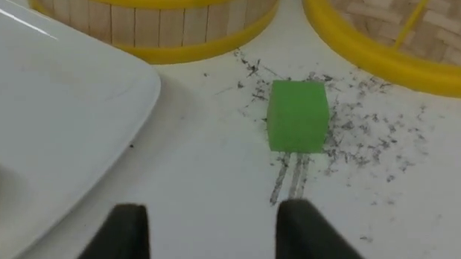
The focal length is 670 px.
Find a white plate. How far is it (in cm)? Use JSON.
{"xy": [21, 92], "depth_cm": 44.2}
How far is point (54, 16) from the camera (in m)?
0.48
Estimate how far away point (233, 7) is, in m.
0.46
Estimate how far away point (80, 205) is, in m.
0.38
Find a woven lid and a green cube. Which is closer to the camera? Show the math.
Woven lid: pixel (435, 4), depth ≈ 48.1 cm
Green cube: pixel (299, 116), depth ≈ 39.4 cm
Depths: 39.4 < 48.1
Closer to the camera: green cube
